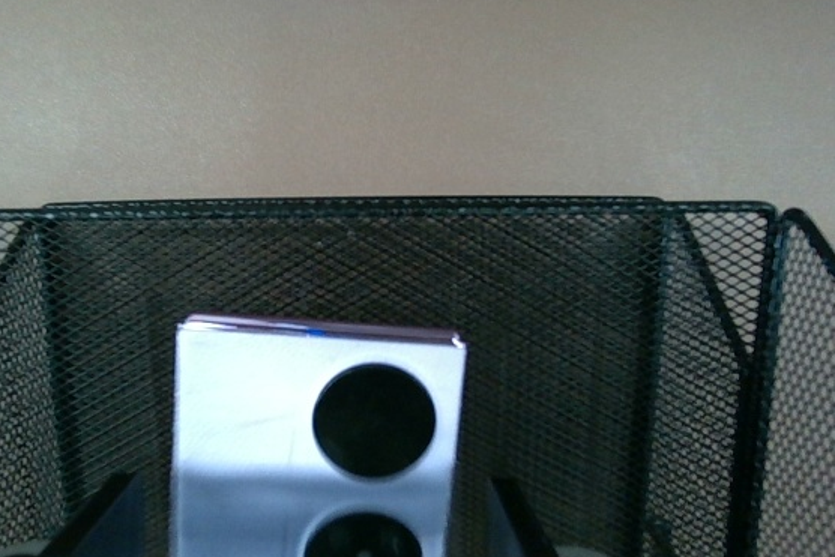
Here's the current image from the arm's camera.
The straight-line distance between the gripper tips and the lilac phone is 0.7 inches.
